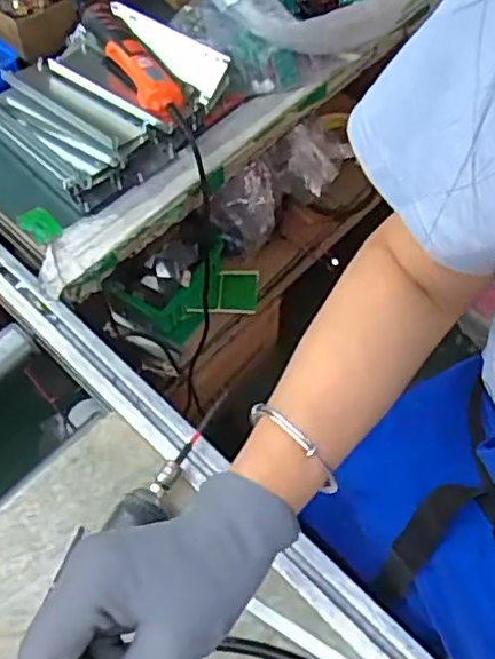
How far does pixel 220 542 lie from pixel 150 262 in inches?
30.59

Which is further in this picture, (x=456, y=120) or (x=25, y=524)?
(x=25, y=524)

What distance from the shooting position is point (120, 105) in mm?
759

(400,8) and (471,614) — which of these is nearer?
(471,614)

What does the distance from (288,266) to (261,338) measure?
0.603ft

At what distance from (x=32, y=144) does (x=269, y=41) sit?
30.9cm

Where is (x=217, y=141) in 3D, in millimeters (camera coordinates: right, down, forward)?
(-37, -229, 813)

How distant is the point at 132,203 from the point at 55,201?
3.49 inches

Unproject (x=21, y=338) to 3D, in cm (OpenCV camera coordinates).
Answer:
(-24.6, 0.9, 72.9)

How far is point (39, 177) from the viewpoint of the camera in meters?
0.768

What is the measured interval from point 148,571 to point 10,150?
617 millimetres

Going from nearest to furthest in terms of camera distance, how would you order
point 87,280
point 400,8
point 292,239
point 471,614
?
1. point 471,614
2. point 87,280
3. point 400,8
4. point 292,239

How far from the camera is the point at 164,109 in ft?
2.436

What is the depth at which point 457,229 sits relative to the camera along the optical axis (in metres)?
0.325

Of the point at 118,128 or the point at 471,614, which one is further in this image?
the point at 118,128

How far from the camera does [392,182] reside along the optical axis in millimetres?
364

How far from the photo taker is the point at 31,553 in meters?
0.606

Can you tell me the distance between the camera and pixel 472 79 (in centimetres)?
26.9

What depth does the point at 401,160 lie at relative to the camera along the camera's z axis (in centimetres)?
35.4

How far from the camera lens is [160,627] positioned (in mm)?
302

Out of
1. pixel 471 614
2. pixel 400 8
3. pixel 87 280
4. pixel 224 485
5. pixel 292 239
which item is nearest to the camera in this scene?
pixel 224 485

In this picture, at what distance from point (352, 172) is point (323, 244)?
0.470 ft

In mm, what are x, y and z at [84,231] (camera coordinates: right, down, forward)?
(-181, -108, 738)
